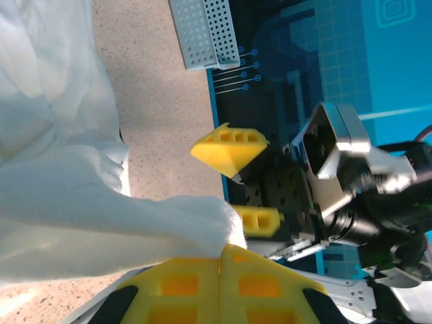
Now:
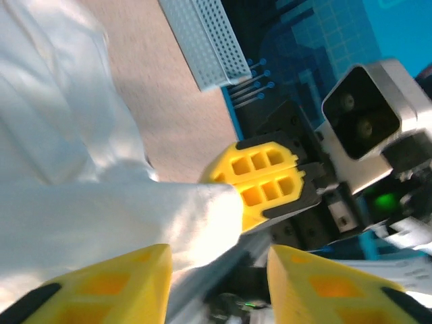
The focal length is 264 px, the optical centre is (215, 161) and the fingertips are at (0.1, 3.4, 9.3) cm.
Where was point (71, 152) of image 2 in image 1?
[33, 114]
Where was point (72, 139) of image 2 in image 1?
[35, 97]
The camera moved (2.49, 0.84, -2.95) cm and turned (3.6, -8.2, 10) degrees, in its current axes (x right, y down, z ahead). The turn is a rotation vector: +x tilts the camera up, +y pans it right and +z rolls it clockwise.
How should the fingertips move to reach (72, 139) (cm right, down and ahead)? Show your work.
In image 1: (35, 97)
Lens distortion: small
With the camera's turn undone = (35, 97) rotated by (-3.6, 8.2, -10) degrees = (81, 145)
Shift in x = 81 − 72 = 9 px, too small to triangulate
Depth by eye ≈ 28.4 cm
Right of the camera ≈ -15.6 cm
Down from the camera ≈ -2.4 cm
Offset = (right, down, depth) − fingertips = (-15.6, -2.4, 28.4) − (0.1, 3.4, 9.3) = (-15.7, -5.8, 19.1) cm
Between the fingers? no
